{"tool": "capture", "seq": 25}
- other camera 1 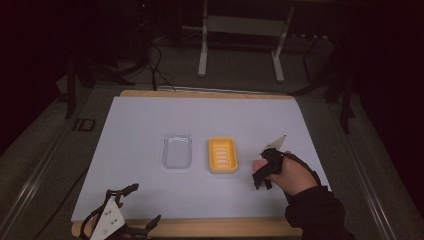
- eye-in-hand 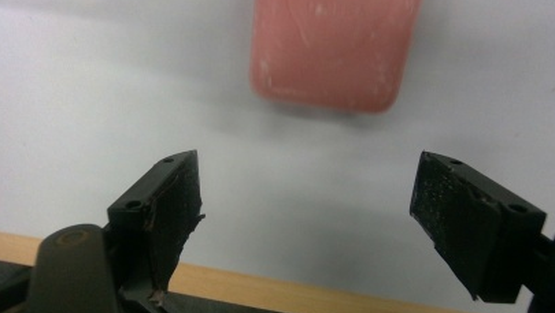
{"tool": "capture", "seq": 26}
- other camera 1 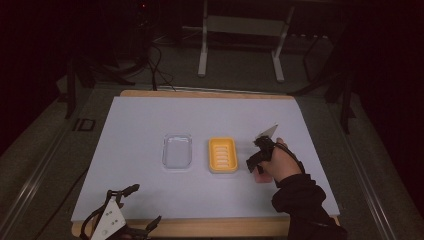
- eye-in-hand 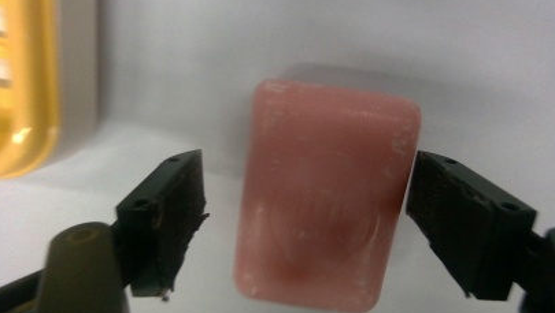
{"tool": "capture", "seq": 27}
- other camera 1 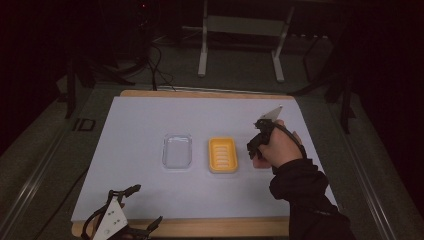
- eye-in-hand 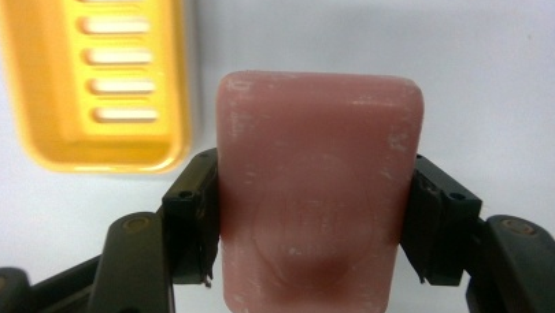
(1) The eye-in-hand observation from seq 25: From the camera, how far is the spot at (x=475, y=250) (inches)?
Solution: 2.8
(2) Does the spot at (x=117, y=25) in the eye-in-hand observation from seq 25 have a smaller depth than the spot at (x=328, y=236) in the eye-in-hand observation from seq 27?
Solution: no
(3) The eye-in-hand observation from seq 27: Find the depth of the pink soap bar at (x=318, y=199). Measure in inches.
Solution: 2.9
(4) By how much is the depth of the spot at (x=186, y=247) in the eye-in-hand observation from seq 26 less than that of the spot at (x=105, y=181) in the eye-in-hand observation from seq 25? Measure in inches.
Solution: 2.9
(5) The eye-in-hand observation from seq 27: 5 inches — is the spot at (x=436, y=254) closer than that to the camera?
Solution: yes
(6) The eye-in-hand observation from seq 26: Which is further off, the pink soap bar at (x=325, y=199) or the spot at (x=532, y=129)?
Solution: spot at (x=532, y=129)
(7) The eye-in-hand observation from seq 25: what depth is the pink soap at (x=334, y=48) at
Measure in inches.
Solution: 3.7
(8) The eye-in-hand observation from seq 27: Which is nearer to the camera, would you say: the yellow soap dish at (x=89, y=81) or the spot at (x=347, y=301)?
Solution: spot at (x=347, y=301)
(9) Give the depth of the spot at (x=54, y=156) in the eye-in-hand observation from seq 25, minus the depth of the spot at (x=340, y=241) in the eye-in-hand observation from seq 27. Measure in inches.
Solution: 3.1
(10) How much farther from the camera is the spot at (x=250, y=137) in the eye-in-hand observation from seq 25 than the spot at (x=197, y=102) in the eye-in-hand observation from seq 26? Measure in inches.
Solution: 0.9
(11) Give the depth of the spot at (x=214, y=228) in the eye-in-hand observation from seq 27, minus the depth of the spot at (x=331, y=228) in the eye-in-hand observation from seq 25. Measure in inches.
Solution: -3.0
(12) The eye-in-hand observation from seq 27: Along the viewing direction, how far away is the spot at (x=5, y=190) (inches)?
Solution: 8.2
